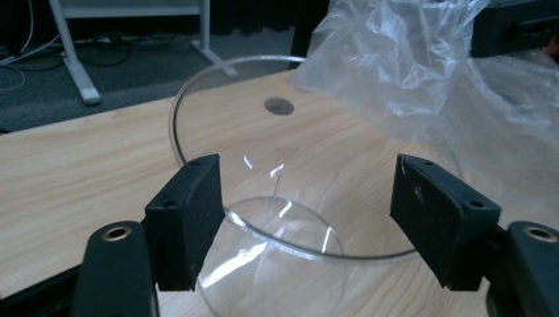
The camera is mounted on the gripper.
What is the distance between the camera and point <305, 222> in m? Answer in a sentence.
From the viewpoint of this photo, point <305, 222> is 0.31 m away.

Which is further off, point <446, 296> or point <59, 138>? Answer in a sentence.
Of point <446, 296> and point <59, 138>, the one farther from the camera is point <59, 138>.

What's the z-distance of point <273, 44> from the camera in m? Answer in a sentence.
The distance between the lens and point <273, 44> is 2.21 m.

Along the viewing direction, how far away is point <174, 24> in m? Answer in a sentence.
Point <174, 24> appears at a camera distance of 1.96 m.

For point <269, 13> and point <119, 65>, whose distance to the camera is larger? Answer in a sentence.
Out of point <269, 13> and point <119, 65>, the one further from the camera is point <269, 13>.

